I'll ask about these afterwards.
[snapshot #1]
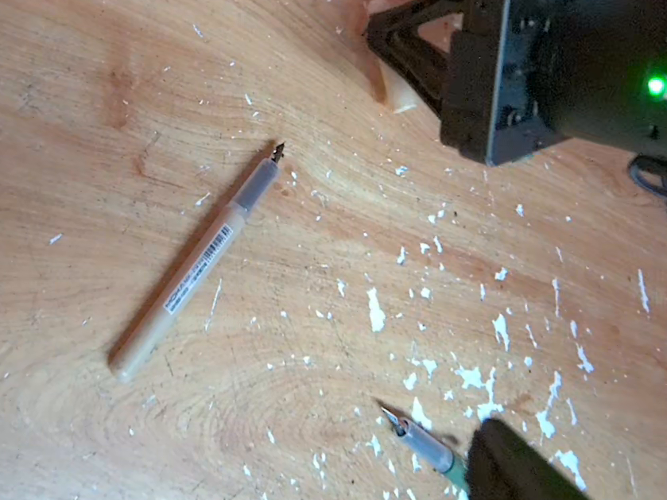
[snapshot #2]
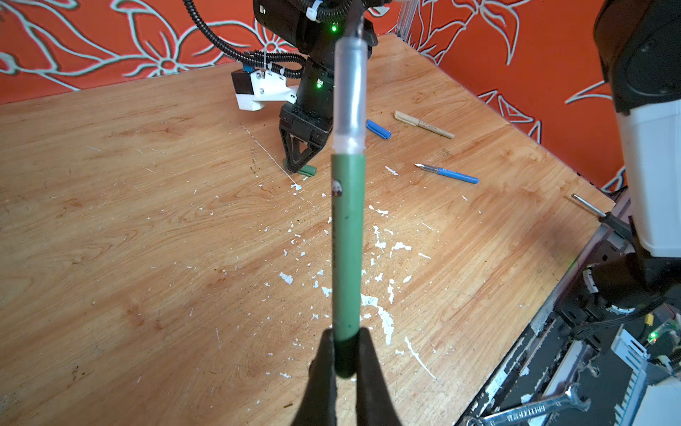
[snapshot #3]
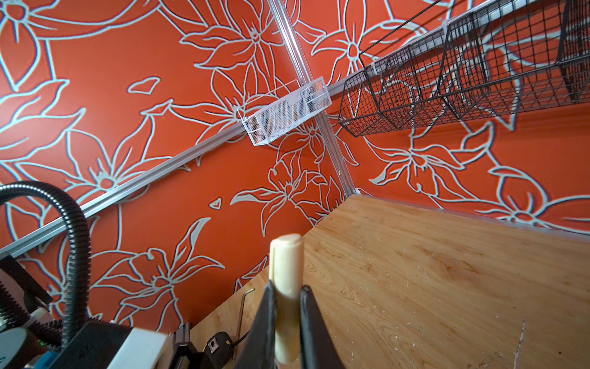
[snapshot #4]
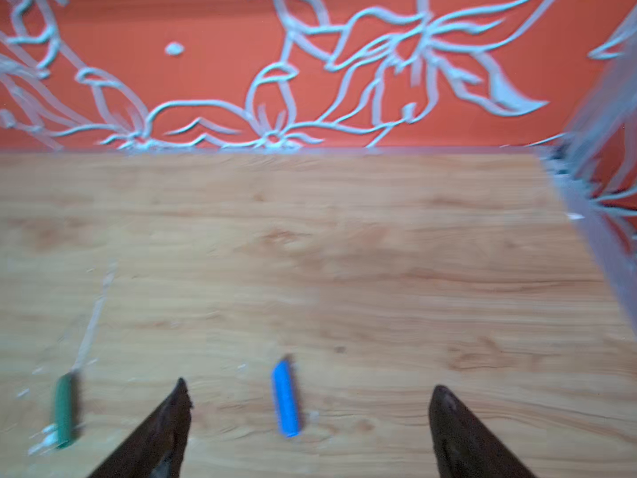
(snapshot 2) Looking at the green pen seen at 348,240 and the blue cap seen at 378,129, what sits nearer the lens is the green pen.
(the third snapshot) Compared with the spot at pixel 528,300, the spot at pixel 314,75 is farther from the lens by 16.8 inches.
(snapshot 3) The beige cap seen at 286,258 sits 3.3 inches from the camera.
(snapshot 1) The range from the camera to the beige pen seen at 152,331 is 8.6 inches.
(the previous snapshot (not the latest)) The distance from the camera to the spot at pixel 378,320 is 15.5 inches.
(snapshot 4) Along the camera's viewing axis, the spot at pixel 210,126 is 18.7 inches out.
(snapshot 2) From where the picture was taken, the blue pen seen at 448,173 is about 17.8 inches away.
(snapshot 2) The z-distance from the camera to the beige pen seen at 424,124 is 20.6 inches.
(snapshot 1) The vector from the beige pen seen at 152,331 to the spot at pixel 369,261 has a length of 4.9 inches.
